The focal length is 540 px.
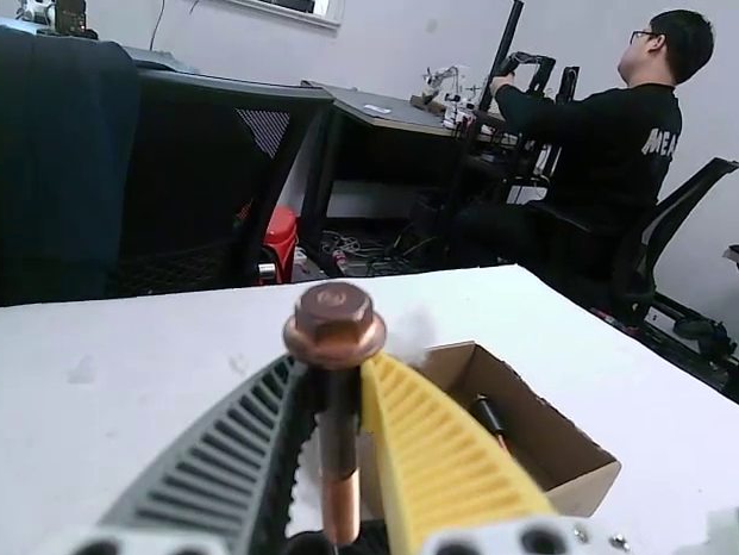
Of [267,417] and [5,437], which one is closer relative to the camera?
[267,417]

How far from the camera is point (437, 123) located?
7.281ft

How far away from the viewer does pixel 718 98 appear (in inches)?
85.59

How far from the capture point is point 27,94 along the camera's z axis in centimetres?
41.1

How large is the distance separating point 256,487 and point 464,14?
2.76 m

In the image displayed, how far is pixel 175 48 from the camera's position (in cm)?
189.8

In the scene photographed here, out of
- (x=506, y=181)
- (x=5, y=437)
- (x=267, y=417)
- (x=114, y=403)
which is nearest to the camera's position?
(x=267, y=417)

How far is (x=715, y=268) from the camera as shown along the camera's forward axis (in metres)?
2.26

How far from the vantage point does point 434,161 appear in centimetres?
268.6

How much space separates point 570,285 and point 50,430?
1.68 meters

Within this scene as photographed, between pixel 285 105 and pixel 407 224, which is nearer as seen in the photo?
pixel 285 105

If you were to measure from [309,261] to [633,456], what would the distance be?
6.481ft

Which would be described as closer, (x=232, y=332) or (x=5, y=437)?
(x=5, y=437)

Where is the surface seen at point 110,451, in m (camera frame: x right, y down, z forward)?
(-0.160, 0.107, 0.332)

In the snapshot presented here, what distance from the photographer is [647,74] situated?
58.35 inches

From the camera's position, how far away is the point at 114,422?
1.163 feet

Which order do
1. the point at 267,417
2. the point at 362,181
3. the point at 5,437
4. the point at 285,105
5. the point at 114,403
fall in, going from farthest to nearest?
1. the point at 362,181
2. the point at 285,105
3. the point at 114,403
4. the point at 5,437
5. the point at 267,417

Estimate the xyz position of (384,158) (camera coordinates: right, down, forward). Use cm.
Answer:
(7.3, -55.7, 252.3)

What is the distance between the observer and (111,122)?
17.81 inches

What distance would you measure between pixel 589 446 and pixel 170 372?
0.31 m

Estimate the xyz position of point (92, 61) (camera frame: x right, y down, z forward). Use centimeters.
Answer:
(-22.3, -17.4, 43.2)

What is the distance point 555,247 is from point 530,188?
0.46m

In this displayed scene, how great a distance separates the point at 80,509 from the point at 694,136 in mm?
2582
